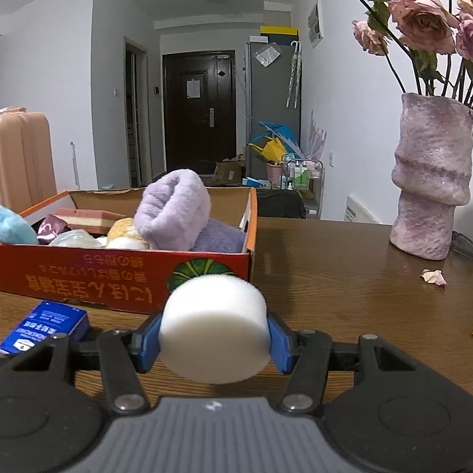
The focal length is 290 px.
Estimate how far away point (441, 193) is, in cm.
29.1
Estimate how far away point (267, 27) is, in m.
2.288
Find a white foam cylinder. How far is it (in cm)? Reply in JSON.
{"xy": [214, 328], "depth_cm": 11.5}
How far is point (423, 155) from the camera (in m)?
0.295
